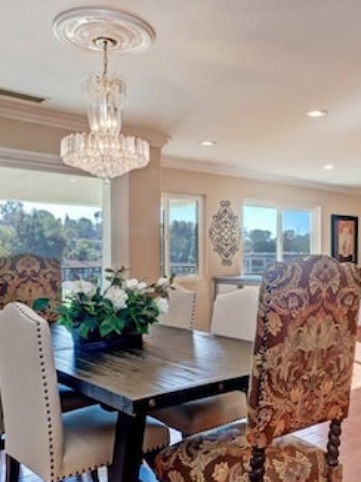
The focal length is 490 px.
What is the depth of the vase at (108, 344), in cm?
234.6
